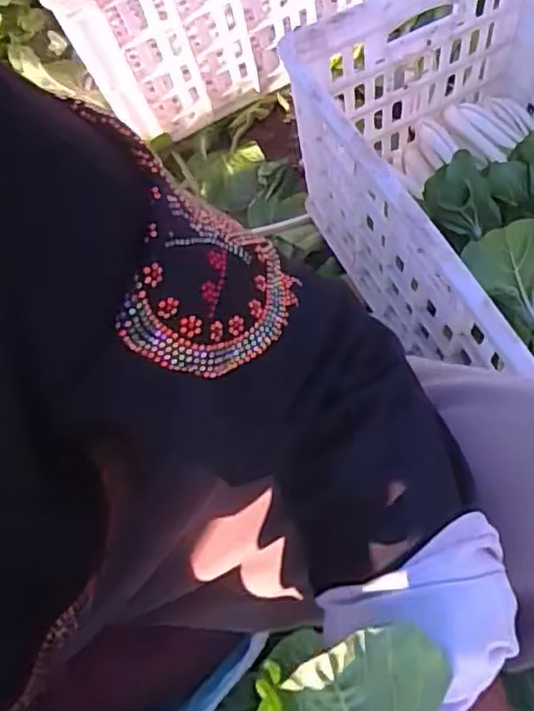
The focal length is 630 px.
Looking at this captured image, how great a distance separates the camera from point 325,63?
57.9 cm

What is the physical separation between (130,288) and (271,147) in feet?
2.427

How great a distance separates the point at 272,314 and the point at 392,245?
0.356 m

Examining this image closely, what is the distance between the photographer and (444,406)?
13.47 inches

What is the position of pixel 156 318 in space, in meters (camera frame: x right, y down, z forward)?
(-0.035, -0.015, 0.219)

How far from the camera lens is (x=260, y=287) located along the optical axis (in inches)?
10.19

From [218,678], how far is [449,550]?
266 millimetres

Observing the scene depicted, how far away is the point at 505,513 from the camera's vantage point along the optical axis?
324mm

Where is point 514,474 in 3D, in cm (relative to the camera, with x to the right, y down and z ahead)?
(12.3, 5.4, 32.2)

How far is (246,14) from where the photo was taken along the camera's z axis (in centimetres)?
72.5

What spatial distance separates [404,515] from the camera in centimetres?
29.1

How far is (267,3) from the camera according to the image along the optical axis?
2.366 feet

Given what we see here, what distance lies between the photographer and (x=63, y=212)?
204 millimetres

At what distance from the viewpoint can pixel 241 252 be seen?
25.1 cm

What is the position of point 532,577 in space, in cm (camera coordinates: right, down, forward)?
(12.5, 9.6, 31.6)
